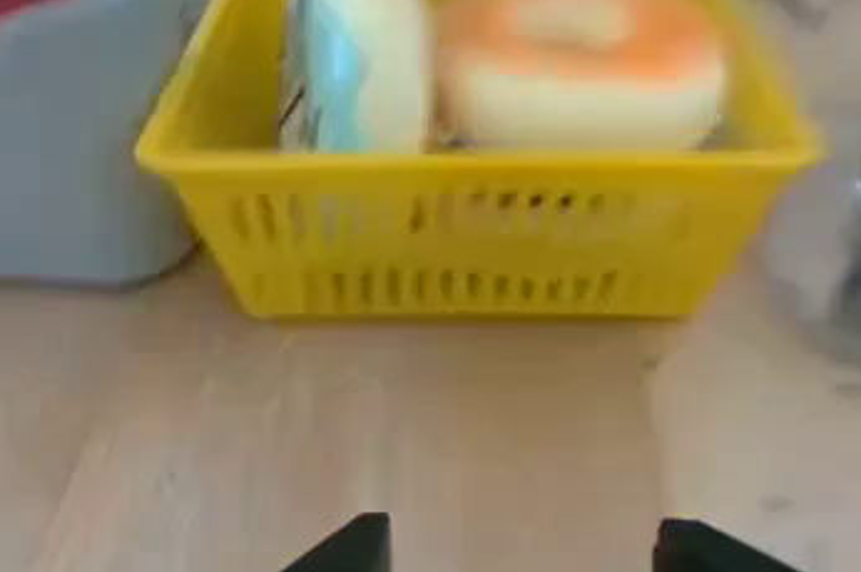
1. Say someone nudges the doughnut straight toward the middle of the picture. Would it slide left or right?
left
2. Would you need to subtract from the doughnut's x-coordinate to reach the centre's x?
yes
